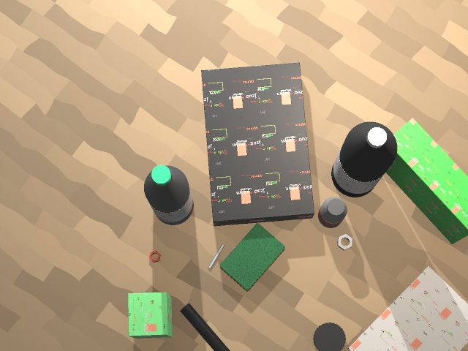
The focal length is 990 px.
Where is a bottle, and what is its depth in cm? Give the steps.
Location: (169, 194)
Endpoints: (149, 204), (188, 185)
Size in the image = sqrt((188 - 149)**2 + (204 - 185)**2) = 43 px
Actual size ~ 7.2 cm
Depth = focal length * actual size / size in the image = 990 * 7.2 / 43 = 165.8 cm
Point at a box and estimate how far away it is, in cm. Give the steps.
Location: (150, 315)
Endpoints: (149, 292), (150, 337)
Size in the image = sqrt((150 - 149)**2 + (337 - 292)**2) = 45 px
Actual size ~ 7.5 cm
Depth = focal length * actual size / size in the image = 990 * 7.5 / 45 = 165.0 cm
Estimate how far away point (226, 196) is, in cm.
179.6
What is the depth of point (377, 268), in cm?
182.7
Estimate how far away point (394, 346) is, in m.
1.785
